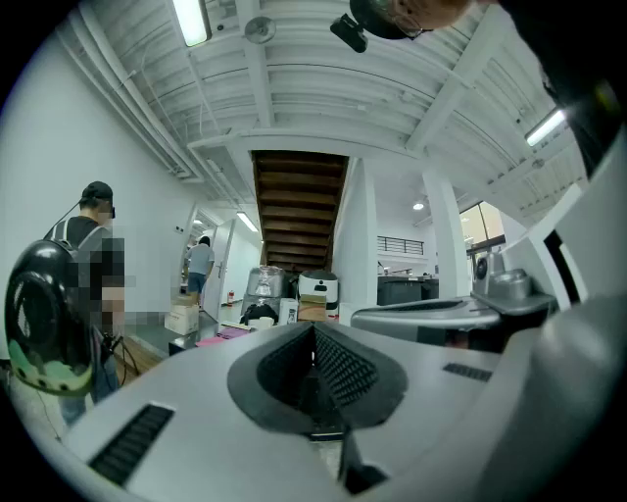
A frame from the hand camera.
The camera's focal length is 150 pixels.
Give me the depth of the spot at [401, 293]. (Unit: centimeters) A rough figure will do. 134 centimeters.
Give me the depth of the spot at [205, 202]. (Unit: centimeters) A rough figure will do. 256 centimeters.
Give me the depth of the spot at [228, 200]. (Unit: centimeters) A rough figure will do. 264 centimeters.
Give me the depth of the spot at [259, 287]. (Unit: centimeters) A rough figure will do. 189 centimeters.
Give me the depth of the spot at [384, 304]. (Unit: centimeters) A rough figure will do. 137 centimeters.
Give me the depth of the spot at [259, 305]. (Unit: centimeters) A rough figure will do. 159 centimeters.
